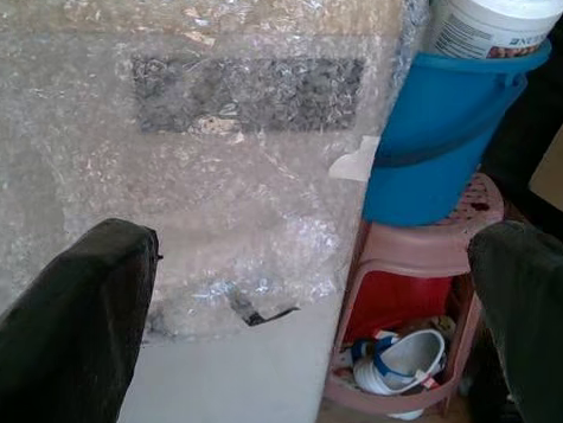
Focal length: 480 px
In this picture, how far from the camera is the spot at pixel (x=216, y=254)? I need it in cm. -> 34.8 cm
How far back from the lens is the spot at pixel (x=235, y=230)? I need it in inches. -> 13.6 in
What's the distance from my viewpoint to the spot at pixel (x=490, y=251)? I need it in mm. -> 96 mm
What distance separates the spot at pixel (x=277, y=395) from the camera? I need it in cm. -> 53.0 cm
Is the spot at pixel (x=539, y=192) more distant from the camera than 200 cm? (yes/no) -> no
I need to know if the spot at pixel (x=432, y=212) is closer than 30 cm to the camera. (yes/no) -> no
